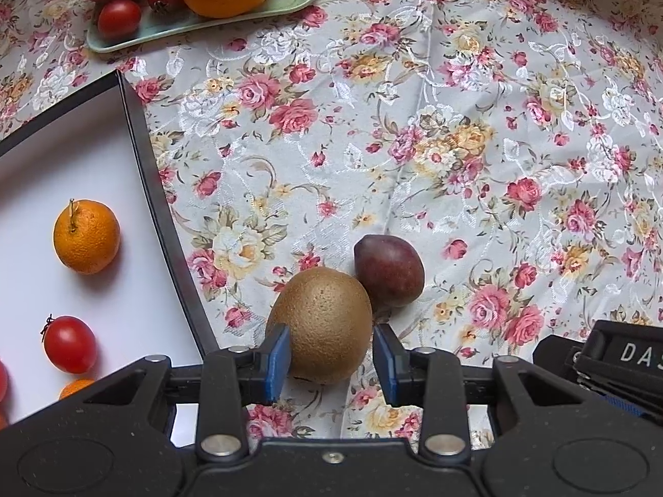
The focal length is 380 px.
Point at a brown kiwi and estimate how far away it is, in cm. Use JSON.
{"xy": [324, 304], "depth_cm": 17.2}
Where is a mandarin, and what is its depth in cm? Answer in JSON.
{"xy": [85, 230], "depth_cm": 17.4}
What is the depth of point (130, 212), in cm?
20.8
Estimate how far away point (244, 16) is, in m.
0.23
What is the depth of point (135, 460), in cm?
5.1
